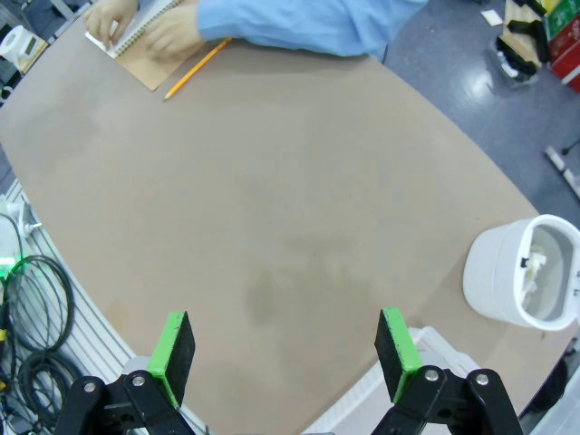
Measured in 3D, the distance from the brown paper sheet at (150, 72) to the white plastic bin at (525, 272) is 0.647 m.
